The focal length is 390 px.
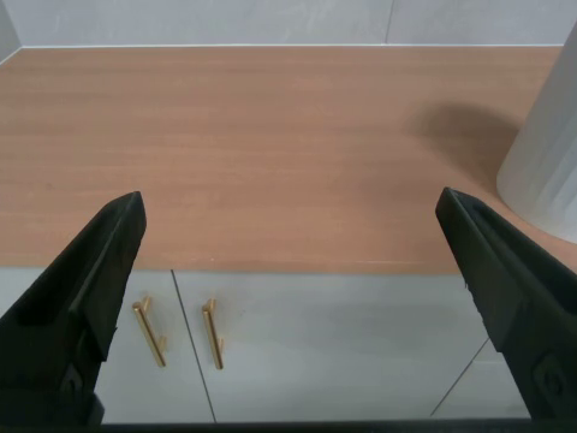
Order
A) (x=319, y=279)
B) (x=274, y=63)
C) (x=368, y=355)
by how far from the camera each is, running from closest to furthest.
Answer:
(x=319, y=279) → (x=368, y=355) → (x=274, y=63)

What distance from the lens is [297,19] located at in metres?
0.81

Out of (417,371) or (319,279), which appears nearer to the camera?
(319,279)

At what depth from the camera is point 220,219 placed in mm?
447

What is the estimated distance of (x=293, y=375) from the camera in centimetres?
62.2

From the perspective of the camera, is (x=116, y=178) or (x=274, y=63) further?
(x=274, y=63)

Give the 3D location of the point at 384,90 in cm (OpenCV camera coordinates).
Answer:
(16.4, -21.7, 68.6)

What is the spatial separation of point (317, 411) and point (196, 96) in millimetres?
636

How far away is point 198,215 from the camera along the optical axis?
451mm

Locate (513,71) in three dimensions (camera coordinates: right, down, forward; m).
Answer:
(0.423, -0.273, 0.757)

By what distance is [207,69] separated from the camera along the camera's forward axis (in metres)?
0.75

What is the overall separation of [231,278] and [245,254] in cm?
2.9

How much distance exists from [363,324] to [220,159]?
28.6 centimetres

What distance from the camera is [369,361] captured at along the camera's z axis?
0.58 meters

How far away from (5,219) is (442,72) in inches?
29.51

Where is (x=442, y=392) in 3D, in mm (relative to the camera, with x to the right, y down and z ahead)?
(273, 313, 699)

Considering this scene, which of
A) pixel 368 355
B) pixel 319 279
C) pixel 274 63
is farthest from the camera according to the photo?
pixel 274 63

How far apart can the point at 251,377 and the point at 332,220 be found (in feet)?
1.08

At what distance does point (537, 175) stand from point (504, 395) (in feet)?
1.61

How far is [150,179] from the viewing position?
0.50m

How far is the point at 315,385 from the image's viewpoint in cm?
65.7

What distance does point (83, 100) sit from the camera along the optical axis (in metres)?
0.65

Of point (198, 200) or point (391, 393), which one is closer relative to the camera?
point (198, 200)
